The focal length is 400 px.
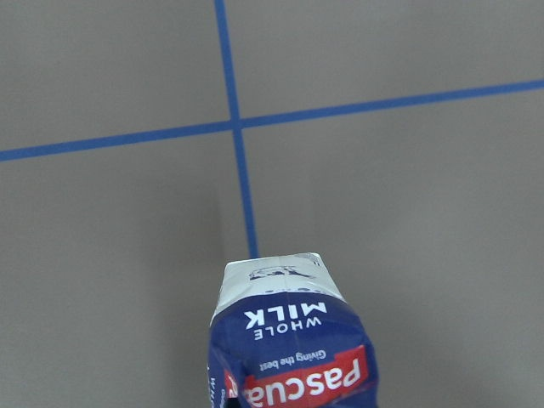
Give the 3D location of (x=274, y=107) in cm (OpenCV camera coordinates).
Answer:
(0.3, -10.4, 41.6)

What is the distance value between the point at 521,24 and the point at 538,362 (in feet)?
1.308

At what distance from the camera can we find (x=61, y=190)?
0.398 meters

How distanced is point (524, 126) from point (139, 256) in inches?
17.76

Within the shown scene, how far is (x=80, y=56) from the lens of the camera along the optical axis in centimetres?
39.1

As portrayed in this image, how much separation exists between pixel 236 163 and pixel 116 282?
17.6cm

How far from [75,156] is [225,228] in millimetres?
167

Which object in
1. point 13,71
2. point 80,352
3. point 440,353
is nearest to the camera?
point 13,71

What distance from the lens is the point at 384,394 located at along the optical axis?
1.499 ft

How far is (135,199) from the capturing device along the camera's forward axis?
407 mm

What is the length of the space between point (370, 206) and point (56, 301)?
0.345 m

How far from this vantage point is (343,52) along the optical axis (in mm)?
420

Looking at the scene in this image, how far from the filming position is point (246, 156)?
16.42 inches

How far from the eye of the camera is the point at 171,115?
1.328ft

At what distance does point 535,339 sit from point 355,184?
29.4 centimetres

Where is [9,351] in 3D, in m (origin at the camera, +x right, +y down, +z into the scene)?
(-0.270, 0.150, 0.405)

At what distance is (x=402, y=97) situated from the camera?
1.416 ft

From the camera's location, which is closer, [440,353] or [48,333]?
[48,333]

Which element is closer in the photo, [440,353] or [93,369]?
[93,369]

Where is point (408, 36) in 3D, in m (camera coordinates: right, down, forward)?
(0.147, -0.184, 0.427)

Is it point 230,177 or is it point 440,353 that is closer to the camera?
point 230,177

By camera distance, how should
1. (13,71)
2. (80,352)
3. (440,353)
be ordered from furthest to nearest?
(440,353), (80,352), (13,71)

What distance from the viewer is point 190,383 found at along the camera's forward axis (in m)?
0.429
